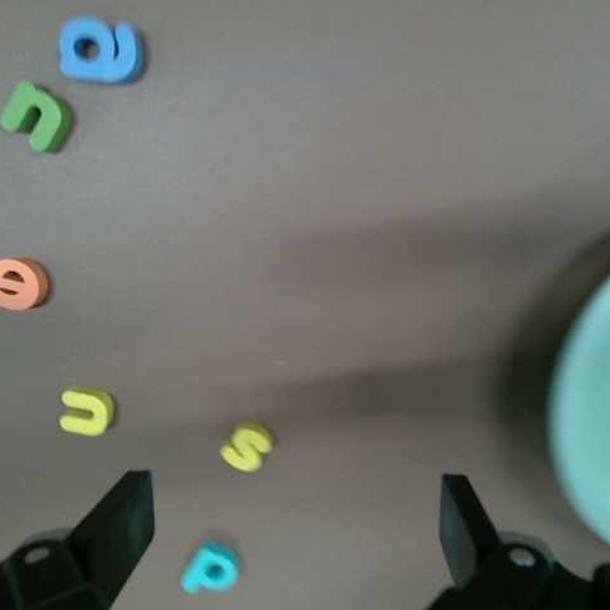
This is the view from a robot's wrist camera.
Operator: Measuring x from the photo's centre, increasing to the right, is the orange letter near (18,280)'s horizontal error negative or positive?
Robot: negative
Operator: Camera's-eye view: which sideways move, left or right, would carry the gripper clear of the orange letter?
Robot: right
